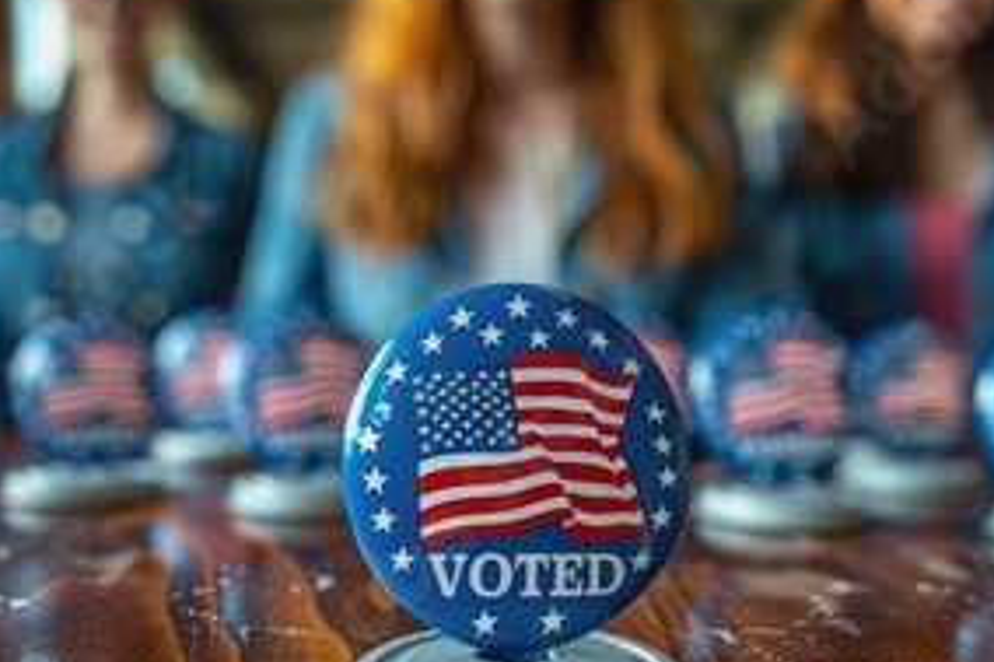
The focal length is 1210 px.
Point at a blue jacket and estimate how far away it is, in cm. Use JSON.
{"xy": [428, 264], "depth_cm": 108.2}
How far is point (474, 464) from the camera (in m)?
0.41
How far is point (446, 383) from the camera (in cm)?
41.2
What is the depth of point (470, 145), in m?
1.09
